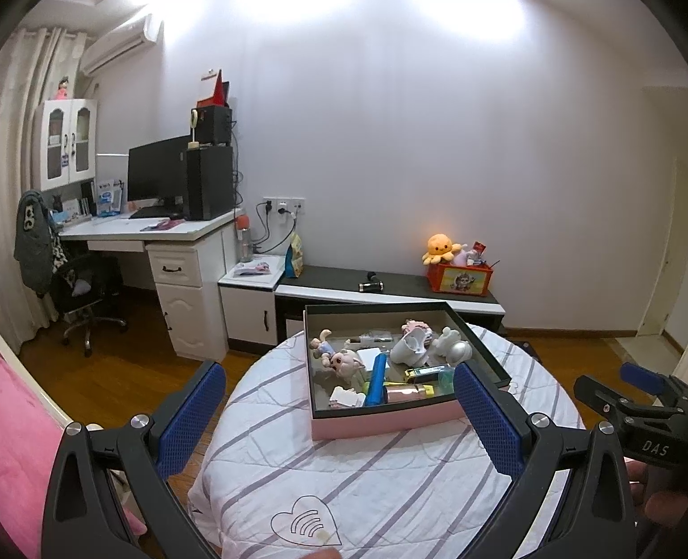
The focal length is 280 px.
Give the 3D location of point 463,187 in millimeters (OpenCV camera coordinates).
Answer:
(668, -514, 1373)

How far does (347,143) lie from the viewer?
1.334 m

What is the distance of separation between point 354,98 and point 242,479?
5.101 feet

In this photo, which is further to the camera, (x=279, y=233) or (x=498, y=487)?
(x=279, y=233)

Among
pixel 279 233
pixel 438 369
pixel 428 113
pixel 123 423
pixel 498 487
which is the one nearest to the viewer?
pixel 498 487

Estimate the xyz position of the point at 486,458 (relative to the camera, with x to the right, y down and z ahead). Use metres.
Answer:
(0.183, 0.226, 0.260)

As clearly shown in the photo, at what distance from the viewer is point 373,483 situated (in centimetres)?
24.1

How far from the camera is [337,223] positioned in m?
1.510

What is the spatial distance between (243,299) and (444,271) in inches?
40.33

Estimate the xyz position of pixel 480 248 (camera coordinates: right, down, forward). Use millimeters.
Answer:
(796, -182, 1459)

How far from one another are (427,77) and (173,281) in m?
1.663

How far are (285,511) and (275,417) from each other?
0.132 m

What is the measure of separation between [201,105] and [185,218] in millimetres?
592

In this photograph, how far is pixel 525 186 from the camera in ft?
4.332

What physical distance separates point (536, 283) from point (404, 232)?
40.41 inches

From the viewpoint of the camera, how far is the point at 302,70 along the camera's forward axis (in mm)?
1171

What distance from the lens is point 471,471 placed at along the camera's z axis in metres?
0.246

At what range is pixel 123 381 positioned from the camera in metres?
1.050

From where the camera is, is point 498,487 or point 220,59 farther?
point 220,59

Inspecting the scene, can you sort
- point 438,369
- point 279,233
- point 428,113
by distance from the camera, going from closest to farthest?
point 438,369
point 428,113
point 279,233

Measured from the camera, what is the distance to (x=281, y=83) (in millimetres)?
1205

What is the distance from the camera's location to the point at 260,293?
1279mm

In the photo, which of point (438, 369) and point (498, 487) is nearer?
point (498, 487)
